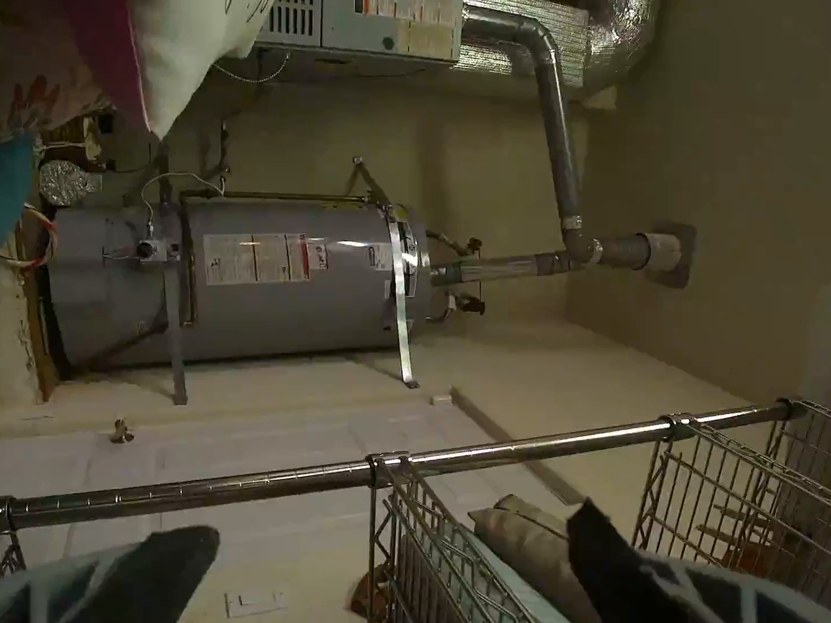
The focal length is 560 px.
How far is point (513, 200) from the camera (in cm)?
283.5
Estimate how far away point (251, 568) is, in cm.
113.5
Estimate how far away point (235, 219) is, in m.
2.017
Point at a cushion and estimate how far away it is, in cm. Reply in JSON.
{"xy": [529, 536], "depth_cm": 52.5}
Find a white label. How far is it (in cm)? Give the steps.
Pixel: (239, 260)
Edges: (205, 260), (308, 256)
Apparent size = √((308 - 205)² + (260 - 256)²) = 103 px
Real size ≈ 37.4 cm
Depth = focal length · real size / apparent size = 560 · 37.4 / 103 = 203.3 cm
